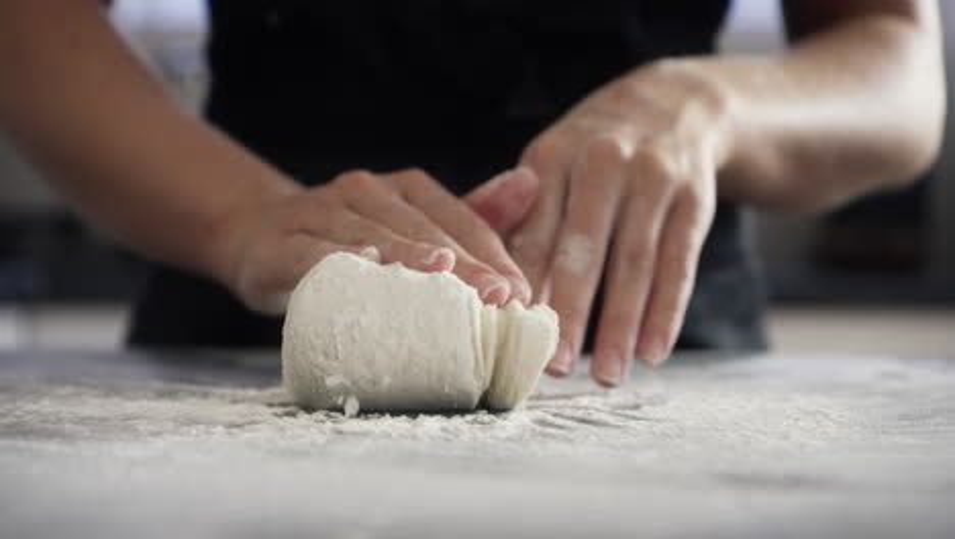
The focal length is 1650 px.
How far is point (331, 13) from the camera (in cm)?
118.7
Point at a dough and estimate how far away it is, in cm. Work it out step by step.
Location: (407, 341)
Endpoints: (284, 329), (551, 354)
Span in the image = √((551 - 284)² + (354 - 329)²) = 268 px
True span ≈ 14.0 cm
Depth = focal length · true span / span in the image = 1650 · 14.0 / 268 = 86.2 cm
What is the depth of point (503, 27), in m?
1.177
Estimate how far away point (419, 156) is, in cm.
118.2
